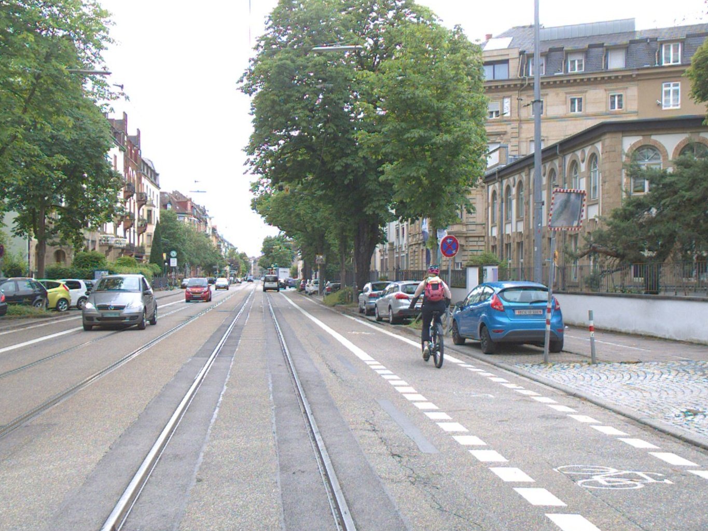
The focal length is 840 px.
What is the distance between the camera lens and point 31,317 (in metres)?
31.1

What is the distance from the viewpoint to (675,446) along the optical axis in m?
8.35

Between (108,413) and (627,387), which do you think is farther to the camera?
(627,387)

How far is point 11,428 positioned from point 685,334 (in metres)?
15.2

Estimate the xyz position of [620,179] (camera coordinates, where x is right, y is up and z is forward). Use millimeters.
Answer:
(11822, 3632, 37655)

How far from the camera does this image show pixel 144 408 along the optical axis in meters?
9.53

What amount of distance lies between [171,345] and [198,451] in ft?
38.0

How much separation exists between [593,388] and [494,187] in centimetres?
4471

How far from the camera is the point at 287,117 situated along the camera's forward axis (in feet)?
142

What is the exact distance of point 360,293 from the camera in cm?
4454

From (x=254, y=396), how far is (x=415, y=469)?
14.1ft

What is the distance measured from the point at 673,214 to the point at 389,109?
11829 mm

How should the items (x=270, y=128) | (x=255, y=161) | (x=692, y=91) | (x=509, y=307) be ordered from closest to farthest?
1. (x=509, y=307)
2. (x=692, y=91)
3. (x=270, y=128)
4. (x=255, y=161)

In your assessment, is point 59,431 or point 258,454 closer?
point 258,454

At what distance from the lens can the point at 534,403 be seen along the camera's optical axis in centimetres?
1083

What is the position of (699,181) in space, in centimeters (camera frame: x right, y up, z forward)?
(1209, 281, 2986)

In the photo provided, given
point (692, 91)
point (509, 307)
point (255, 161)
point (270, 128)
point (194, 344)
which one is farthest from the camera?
point (255, 161)

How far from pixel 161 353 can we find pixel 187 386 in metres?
5.27

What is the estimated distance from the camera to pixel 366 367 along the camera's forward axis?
14442mm

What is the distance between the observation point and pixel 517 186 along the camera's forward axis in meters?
51.3

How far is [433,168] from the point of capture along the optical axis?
25719mm

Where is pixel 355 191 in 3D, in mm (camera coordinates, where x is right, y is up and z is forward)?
(41, 3550, 42405)
